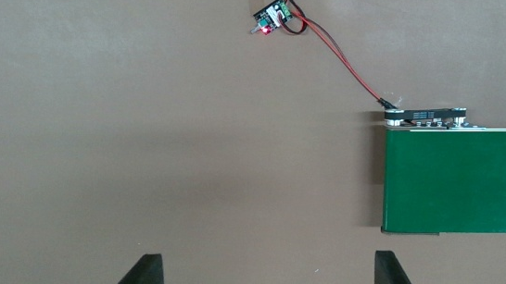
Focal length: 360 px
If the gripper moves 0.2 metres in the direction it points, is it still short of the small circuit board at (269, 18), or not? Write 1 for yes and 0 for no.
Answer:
1
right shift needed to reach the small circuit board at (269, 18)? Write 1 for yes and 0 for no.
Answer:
0
